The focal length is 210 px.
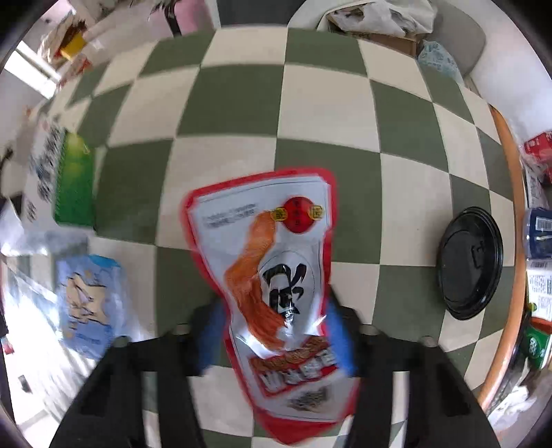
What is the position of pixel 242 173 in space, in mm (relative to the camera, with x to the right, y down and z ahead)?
(-22, -38, 132)

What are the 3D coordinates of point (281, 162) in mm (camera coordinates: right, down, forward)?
(4, -46, 133)

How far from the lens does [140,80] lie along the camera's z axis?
0.140 meters

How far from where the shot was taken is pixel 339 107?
0.449 ft

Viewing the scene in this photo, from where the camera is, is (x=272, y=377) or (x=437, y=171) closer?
(x=272, y=377)

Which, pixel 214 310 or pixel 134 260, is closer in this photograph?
pixel 214 310

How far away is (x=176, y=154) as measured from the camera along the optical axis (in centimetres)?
13.3

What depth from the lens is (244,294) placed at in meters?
0.116

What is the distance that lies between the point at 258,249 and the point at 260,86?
12.6cm

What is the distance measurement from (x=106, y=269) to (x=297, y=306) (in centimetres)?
14.0

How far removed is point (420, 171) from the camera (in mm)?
134

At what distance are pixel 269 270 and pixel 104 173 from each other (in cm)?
16.2

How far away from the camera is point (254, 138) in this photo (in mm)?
135

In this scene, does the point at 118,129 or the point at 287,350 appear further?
the point at 118,129

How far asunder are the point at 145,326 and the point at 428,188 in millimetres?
242

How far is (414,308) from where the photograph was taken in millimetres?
128

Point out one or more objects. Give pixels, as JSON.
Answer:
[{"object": "black lid", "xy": [469, 261]}, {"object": "red-bordered white snack packet", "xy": [276, 275]}, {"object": "green-and-white carton", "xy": [65, 179]}]

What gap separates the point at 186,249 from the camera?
0.425 ft
